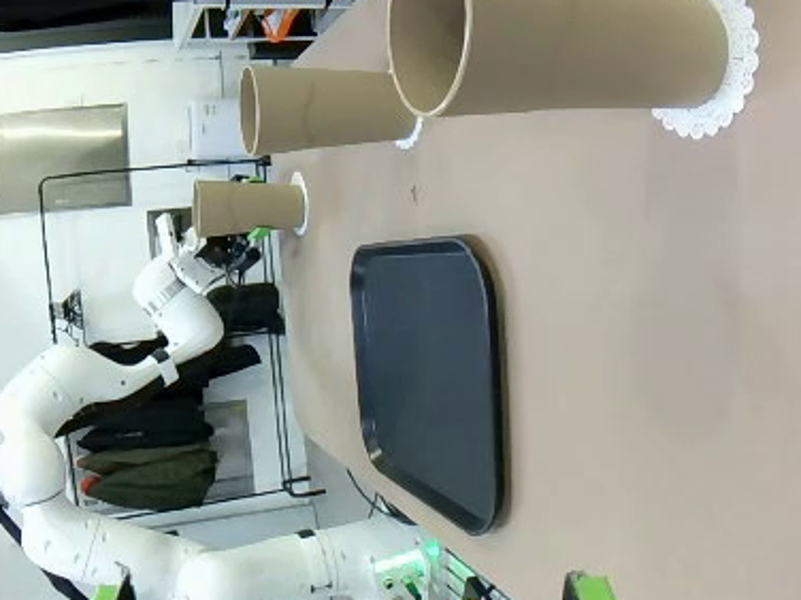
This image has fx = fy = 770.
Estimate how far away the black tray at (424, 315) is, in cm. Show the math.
Physical size ≈ 26.4 cm
Edge pixels: (419, 242), (439, 511)
Apparent size = √((439 - 419)² + (511 - 242)²) = 270 px
Distance from the camera = focal length × physical size / apparent size = 770 × 26.4 / 270 = 75.3 cm
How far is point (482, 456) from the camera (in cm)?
65.6
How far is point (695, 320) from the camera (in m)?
0.394
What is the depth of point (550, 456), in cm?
56.0
